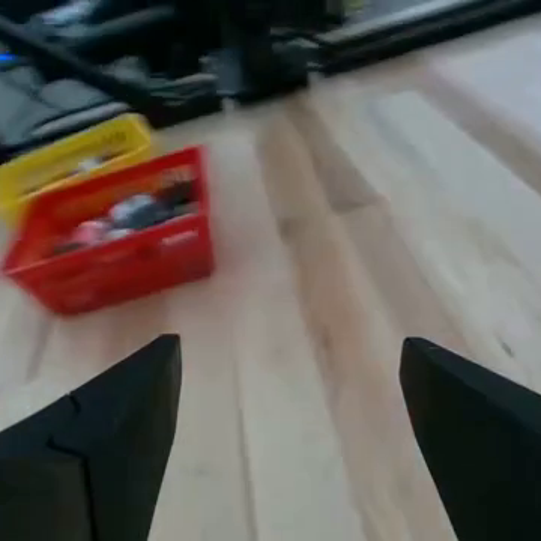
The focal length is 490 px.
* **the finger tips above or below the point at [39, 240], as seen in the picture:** Below.
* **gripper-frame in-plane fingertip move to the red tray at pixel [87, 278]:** 121 millimeters left, 66 millimeters down.
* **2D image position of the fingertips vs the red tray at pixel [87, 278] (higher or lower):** Lower.
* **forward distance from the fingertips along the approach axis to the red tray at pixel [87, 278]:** 217 millimeters.
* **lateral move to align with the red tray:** 121 millimeters left.
